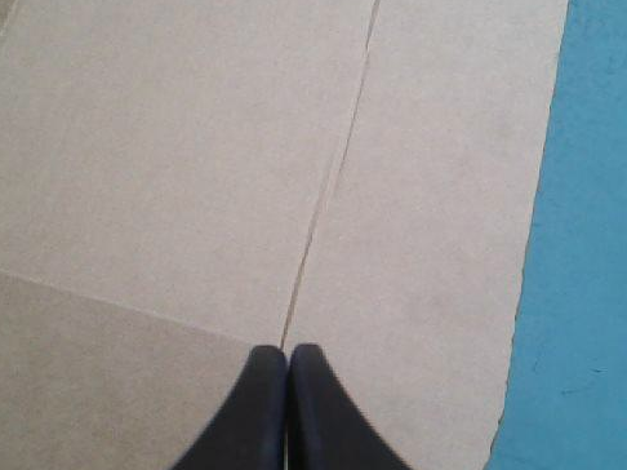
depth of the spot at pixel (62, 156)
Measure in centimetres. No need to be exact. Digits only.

31

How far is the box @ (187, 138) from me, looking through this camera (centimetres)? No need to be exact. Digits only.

32

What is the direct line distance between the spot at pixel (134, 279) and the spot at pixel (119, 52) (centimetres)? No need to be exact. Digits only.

12

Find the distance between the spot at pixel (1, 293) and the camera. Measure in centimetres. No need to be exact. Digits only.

29

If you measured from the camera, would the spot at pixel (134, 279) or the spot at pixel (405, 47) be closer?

spot at pixel (134, 279)

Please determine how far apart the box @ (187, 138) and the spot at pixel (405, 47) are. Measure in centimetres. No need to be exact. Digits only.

13

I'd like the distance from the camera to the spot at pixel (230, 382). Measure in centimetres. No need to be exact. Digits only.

28

